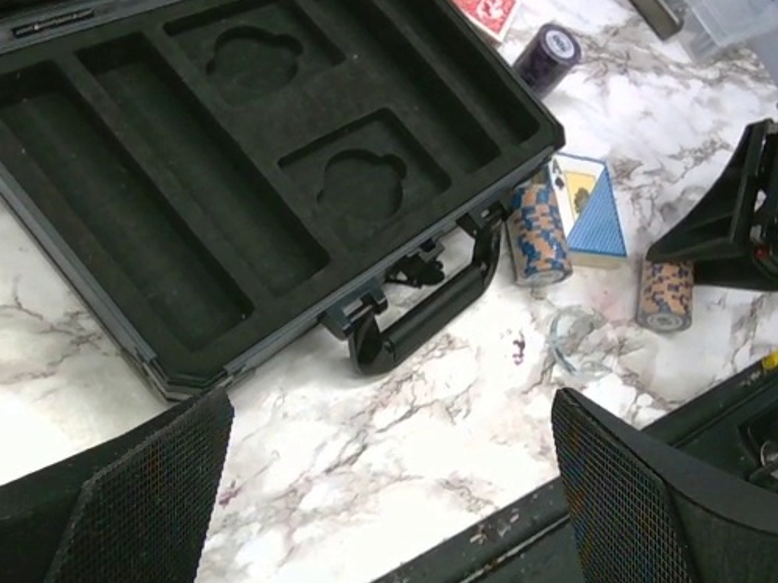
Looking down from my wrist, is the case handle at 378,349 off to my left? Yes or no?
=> Yes.
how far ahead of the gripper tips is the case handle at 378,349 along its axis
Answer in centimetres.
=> 14.0
